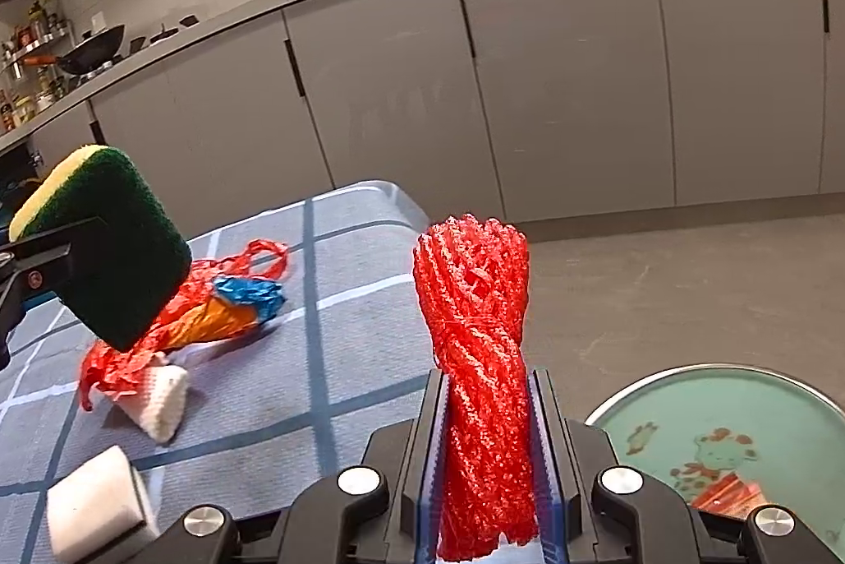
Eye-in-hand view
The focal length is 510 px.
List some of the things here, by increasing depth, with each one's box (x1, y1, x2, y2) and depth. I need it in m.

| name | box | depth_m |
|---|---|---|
| red plastic bag | [79, 239, 288, 411] | 0.230 |
| white sponge | [113, 360, 189, 444] | 0.234 |
| black wok | [57, 25, 124, 76] | 1.329 |

